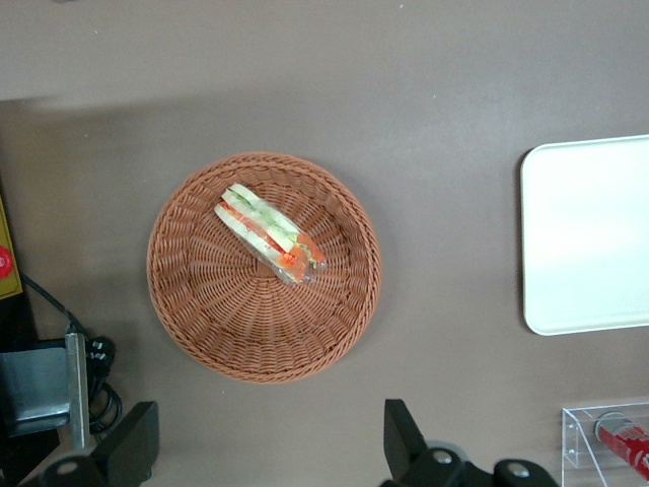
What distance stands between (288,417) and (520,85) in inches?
22.07

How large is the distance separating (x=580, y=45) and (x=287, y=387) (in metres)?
0.611

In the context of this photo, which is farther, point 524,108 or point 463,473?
point 524,108

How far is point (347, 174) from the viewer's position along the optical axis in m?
0.534

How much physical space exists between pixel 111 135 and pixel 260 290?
0.286 meters

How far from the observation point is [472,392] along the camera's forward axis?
22.33 inches

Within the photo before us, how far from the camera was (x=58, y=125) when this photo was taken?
1.698 feet

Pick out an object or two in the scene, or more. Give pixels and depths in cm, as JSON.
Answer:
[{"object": "cream tray", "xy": [588, 234], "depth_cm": 54.5}, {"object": "round reddish-brown wicker basket", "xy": [203, 335], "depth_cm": 51.2}, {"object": "sandwich", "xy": [270, 234], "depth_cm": 44.7}]

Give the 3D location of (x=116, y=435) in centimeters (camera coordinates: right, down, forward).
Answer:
(-6.1, 5.4, 11.3)

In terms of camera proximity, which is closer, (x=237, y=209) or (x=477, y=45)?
(x=237, y=209)

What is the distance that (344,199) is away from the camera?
1.572 feet

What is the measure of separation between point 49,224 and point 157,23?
304 millimetres

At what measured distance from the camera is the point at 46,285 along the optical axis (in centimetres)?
53.9

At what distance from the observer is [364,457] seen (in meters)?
0.576

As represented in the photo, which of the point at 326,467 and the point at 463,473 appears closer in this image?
the point at 463,473

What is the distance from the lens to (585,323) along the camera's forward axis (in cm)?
55.9

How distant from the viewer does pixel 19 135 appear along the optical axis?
51.8 centimetres

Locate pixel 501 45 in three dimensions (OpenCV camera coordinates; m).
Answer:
(0.230, -0.269, 0.516)
